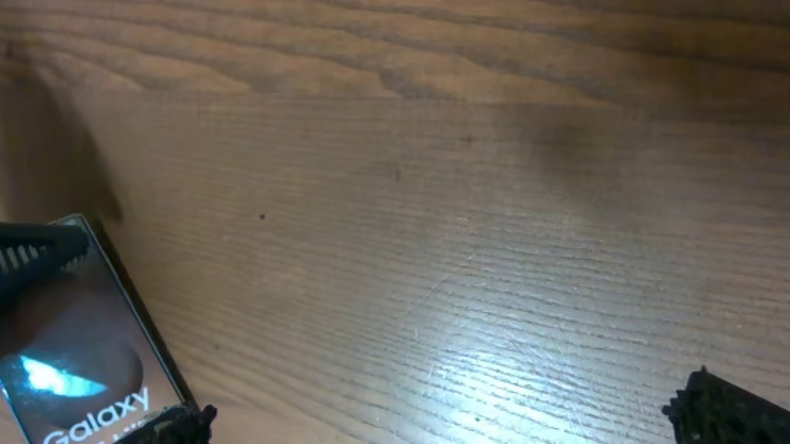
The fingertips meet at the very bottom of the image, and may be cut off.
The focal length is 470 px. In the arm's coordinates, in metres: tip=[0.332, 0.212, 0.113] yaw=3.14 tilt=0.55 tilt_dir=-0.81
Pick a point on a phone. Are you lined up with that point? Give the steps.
Phone: pixel (89, 377)
Spot straight below the gripper: (534, 327)
Gap right in the picture ≈ -0.270 m
Gap up in the picture ≈ -0.048 m
Picture right, in the arm's axes = (cos(yaw), sin(yaw)) = (cos(3.14), sin(3.14)) = (-1.000, 0.002)
Picture up, in the arm's axes = (-sin(yaw), cos(yaw)) = (-0.002, -1.000)
Move = gap right × picture right + gap up × picture up = -0.270 × (-1.000, 0.002) + (-0.048) × (-0.002, -1.000) = (0.270, 0.047) m
Goal = tip + move = (0.332, 0.212) + (0.270, 0.047) = (0.602, 0.259) m
Distance to move = √(0.270² + 0.047²) = 0.274 m
Lined up (within 0.02 m)? 0.274 ≥ 0.02, so no
